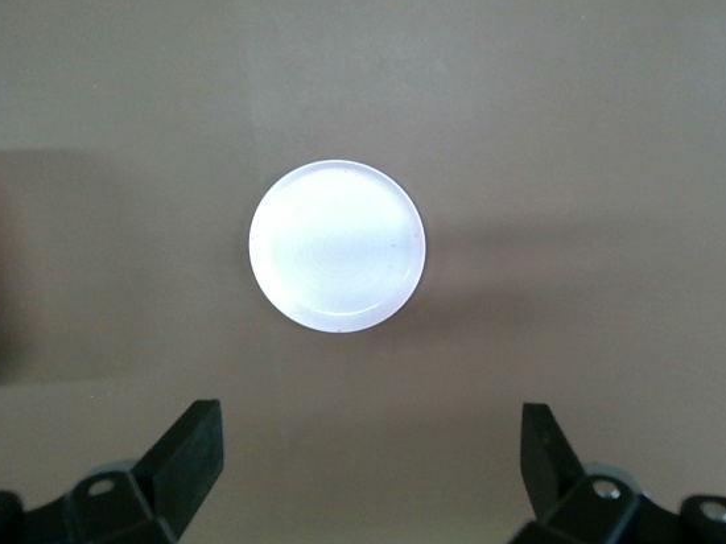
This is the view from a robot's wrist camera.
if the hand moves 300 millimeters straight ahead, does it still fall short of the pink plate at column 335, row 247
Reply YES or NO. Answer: YES
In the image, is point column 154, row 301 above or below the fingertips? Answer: above
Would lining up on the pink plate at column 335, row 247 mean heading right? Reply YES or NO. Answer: NO
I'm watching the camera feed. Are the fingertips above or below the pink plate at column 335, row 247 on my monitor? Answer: below
